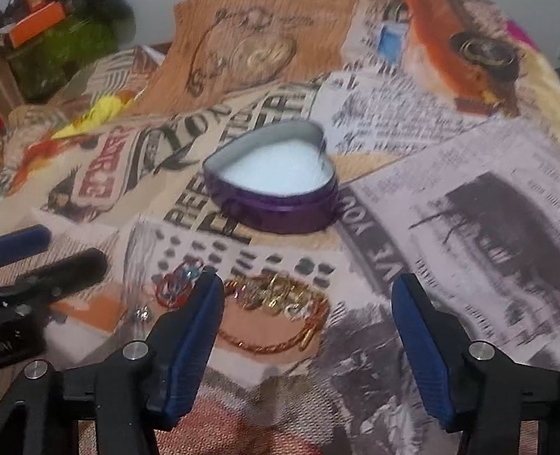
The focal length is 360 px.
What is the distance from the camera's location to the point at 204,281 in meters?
0.114

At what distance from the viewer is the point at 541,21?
0.995 meters

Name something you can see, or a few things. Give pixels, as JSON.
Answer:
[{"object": "chains", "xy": [274, 302]}]

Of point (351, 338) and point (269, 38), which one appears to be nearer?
point (351, 338)

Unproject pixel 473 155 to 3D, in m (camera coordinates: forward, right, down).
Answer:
(0.262, 0.162, -0.058)

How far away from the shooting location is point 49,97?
1.371 m

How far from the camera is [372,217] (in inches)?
9.23

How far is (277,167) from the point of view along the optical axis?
26.3 cm

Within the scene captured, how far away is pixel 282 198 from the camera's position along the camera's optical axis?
22.2 centimetres

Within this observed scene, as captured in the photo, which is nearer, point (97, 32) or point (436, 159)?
point (436, 159)

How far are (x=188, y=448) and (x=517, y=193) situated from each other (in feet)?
0.852

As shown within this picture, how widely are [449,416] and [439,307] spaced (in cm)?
11.9

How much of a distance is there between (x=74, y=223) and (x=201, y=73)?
0.408m

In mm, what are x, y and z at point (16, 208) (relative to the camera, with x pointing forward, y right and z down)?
(324, -300, -13)

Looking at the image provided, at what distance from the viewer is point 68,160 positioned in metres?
0.365

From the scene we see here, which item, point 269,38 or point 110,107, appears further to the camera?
point 110,107

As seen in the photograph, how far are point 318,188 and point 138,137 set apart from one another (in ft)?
0.762

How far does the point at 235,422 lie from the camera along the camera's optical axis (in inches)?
5.46
